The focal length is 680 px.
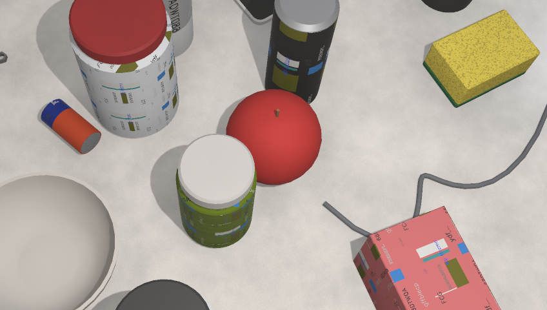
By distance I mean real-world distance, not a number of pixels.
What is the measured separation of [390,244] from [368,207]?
3.66 inches

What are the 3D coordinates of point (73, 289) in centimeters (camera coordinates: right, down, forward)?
(-16.5, 11.1, 55.9)

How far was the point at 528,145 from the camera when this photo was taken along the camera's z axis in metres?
0.650

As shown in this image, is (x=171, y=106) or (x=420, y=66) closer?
(x=171, y=106)

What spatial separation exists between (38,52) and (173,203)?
0.207 metres

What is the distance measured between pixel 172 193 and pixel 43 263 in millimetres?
124

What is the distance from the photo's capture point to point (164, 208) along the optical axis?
600mm

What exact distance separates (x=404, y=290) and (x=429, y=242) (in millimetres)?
45

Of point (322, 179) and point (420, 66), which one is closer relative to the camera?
point (322, 179)

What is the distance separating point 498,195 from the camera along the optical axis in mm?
630

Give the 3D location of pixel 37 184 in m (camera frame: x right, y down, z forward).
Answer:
(-0.197, 0.024, 0.564)

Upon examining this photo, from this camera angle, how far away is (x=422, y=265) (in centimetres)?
52.0

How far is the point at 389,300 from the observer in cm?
53.3

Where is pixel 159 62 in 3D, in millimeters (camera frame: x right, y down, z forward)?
(-90, -73, 533)

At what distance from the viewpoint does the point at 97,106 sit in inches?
23.16

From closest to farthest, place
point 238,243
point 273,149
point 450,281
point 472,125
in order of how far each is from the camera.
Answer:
1. point 450,281
2. point 273,149
3. point 238,243
4. point 472,125

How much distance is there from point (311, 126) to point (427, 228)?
0.126 metres

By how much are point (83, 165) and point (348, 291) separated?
261 millimetres

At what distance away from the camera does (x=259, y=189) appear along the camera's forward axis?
0.615 meters

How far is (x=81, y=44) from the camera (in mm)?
506

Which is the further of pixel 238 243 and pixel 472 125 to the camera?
pixel 472 125

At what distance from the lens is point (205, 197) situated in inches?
19.37

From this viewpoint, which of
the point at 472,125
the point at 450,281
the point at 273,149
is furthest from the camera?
the point at 472,125
